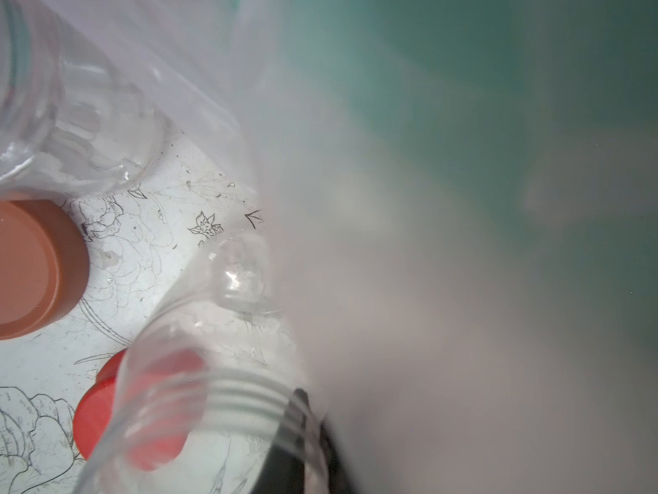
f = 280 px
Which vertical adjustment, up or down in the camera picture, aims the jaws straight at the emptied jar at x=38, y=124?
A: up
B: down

A

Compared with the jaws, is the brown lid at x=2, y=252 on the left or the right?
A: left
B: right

A

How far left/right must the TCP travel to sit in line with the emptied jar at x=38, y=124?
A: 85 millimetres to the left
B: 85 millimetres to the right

A

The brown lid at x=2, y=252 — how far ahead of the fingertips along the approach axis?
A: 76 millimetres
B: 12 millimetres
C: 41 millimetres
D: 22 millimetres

A

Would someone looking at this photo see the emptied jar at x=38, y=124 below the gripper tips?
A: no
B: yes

A

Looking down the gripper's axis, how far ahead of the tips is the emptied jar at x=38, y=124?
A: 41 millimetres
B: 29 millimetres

B

